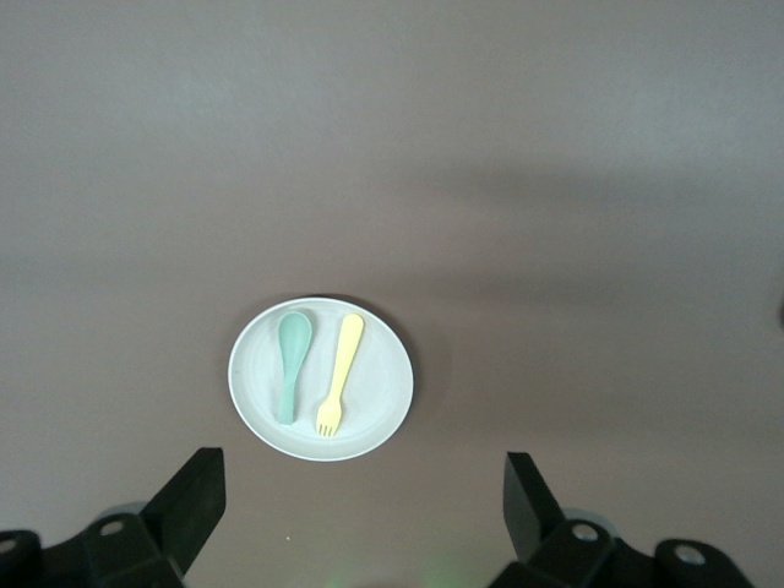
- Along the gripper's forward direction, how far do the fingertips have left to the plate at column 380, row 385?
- 36.2 cm
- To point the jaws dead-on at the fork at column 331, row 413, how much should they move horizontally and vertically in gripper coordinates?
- Left: 6.3 cm, down: 9.8 cm
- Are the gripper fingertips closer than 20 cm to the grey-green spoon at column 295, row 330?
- No
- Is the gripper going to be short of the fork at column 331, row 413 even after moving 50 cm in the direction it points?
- No
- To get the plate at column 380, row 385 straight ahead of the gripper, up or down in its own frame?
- Down
